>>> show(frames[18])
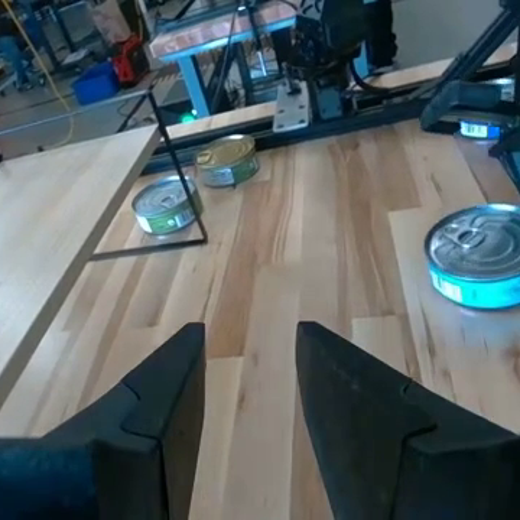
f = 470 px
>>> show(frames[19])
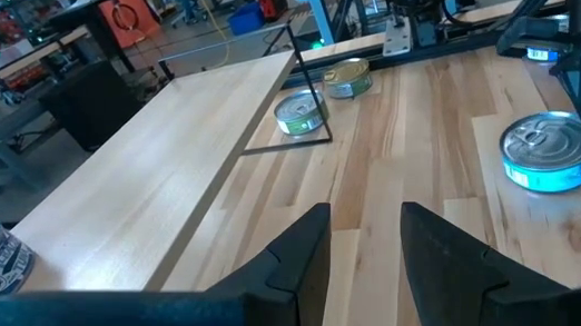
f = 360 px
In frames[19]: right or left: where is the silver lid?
Right
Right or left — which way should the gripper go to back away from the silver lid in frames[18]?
Left
